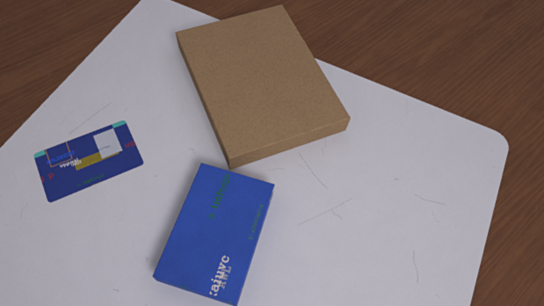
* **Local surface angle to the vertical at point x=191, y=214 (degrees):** 90
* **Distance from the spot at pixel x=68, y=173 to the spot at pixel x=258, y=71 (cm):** 20
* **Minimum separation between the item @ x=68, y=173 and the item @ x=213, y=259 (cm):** 5
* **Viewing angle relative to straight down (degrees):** 30
